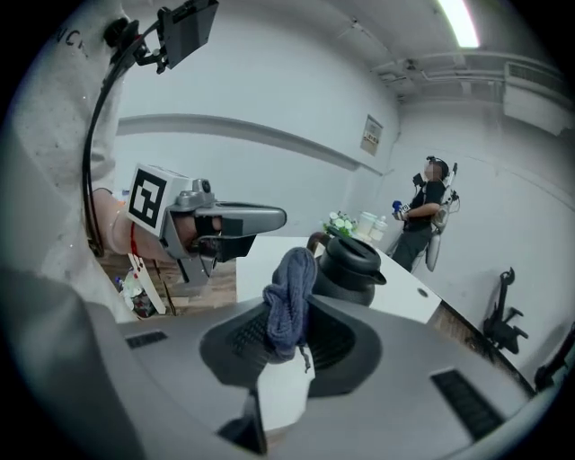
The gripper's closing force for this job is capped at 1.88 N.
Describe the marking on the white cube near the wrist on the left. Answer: It has a black and white square marker pattern on it.
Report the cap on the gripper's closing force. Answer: The closing force is capped at 1.88 N.
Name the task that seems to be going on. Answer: Picking up a cloth with a gripper
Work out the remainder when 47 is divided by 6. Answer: The remainder is 5.
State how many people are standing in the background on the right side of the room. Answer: There is one person standing there.
If I'm looking through this camera, how far away is the point at (366, 201)? Answer: 2.45 m.
